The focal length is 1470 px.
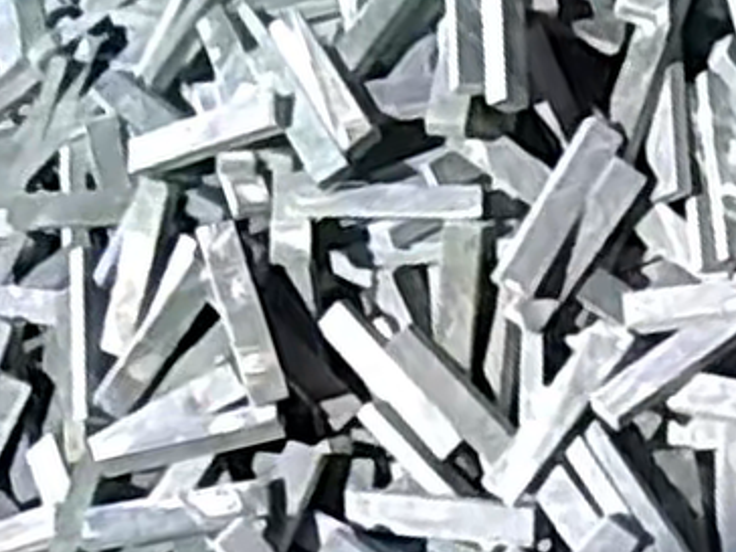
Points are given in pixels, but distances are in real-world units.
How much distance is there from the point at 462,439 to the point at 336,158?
0.332ft

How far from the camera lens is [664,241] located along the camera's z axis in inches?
18.88

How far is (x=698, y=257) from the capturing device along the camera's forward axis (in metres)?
0.476

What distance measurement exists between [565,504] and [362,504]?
66 millimetres

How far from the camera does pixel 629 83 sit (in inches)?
18.77

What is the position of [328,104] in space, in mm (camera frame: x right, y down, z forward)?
(-12, -55, 474)

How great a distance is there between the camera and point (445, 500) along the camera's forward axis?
478 millimetres

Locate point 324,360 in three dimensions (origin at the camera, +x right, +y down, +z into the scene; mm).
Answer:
(-14, 28, 494)

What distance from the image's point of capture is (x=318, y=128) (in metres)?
0.474

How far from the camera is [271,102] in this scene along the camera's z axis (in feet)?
1.568

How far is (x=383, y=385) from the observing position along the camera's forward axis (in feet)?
1.609

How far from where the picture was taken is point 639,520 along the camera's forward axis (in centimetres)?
45.4

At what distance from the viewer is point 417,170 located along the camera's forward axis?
487 mm

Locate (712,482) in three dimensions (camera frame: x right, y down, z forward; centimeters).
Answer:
(11.1, 6.6, 46.8)
